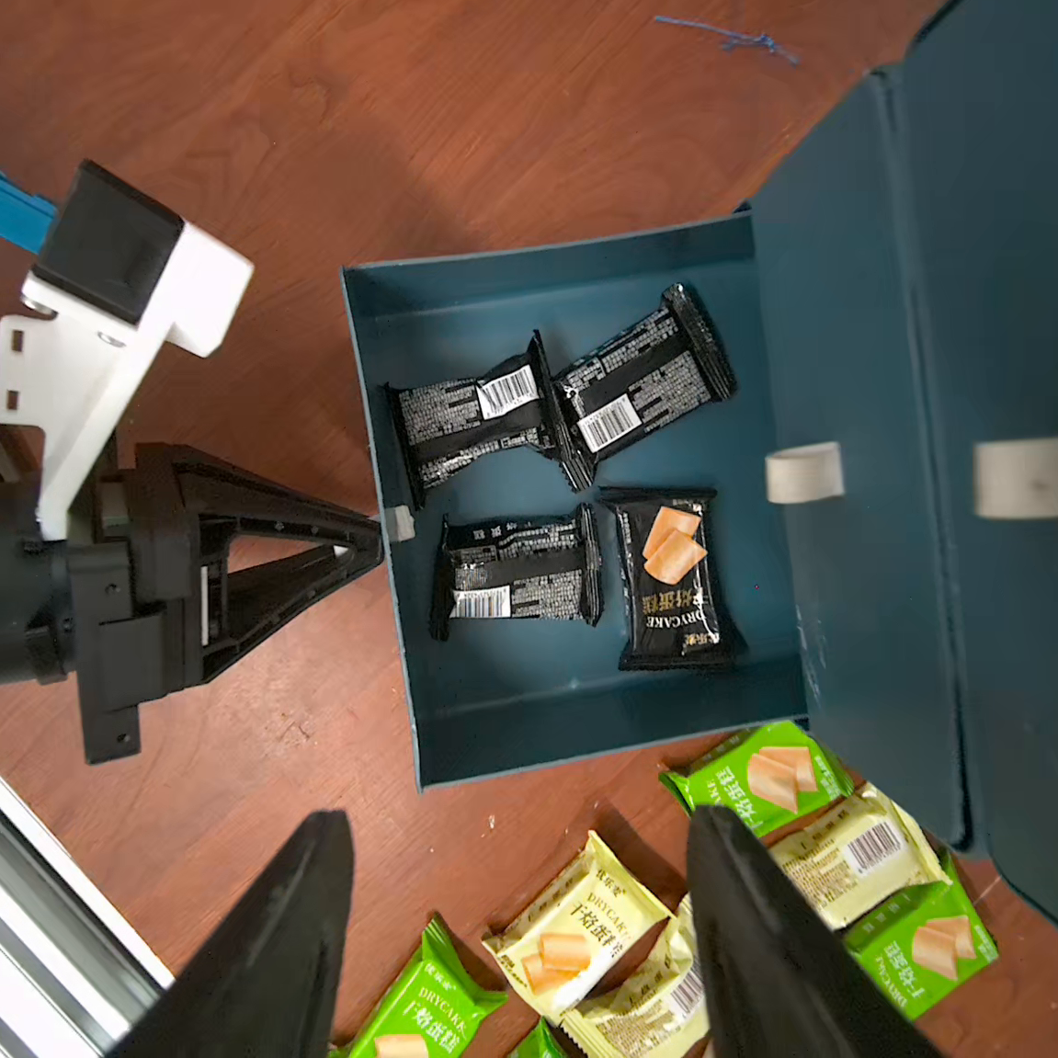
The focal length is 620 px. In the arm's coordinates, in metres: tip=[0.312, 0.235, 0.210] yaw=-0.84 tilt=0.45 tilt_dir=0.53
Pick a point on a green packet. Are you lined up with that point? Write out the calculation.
Green packet: pixel (917, 945)
Where the gripper would land: (496, 609)
Gap right in the picture ≈ 0.199 m
Gap up in the picture ≈ -0.149 m
Picture right, in the arm's axes = (cos(yaw), sin(yaw)) = (cos(-0.84), sin(-0.84)) = (0.667, -0.745)
Picture up, in the arm's axes = (-sin(yaw), cos(yaw)) = (0.745, 0.667)
Move = gap right × picture right + gap up × picture up = 0.199 × (0.667, -0.745) + (-0.149) × (0.745, 0.667) = (0.022, -0.248) m
Goal = tip + move = (0.312, 0.235) + (0.022, -0.248) = (0.334, -0.013) m
Distance to move = √(0.022² + (-0.248)²) = 0.249 m
Lined up (within 0.02 m)? 0.249 ≥ 0.02, so no
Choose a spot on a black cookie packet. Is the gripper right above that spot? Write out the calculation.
Black cookie packet: pixel (660, 370)
Where the gripper would land: (496, 609)
Gap right in the picture ≈ 0.077 m
Gap up in the picture ≈ 0.103 m
Picture right, in the arm's axes = (cos(yaw), sin(yaw)) = (cos(-0.84), sin(-0.84)) = (0.667, -0.745)
Picture up, in the arm's axes = (-sin(yaw), cos(yaw)) = (0.745, 0.667)
Move = gap right × picture right + gap up × picture up = 0.077 × (0.667, -0.745) + 0.103 × (0.745, 0.667) = (0.128, 0.011) m
Goal = tip + move = (0.312, 0.235) + (0.128, 0.011) = (0.440, 0.246) m
Distance to move = √(0.128² + 0.011²) = 0.128 m
Lined up (within 0.02 m)? 0.128 ≥ 0.02, so no
